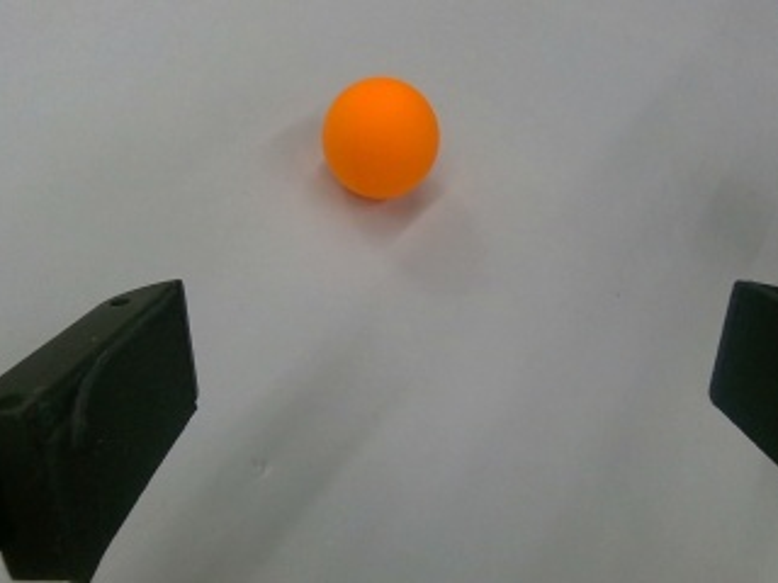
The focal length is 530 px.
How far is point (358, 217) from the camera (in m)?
0.19
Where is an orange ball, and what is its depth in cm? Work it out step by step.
Position in the image: (382, 137)
Endpoints: (380, 76), (380, 200)
Size in the image = 200 - 76 = 124 px
Actual size ≈ 4.1 cm
Distance = focal length × actual size / size in the image = 530 × 4.1 / 124 = 17.5 cm
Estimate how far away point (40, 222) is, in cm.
16.5
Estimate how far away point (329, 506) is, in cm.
14.4
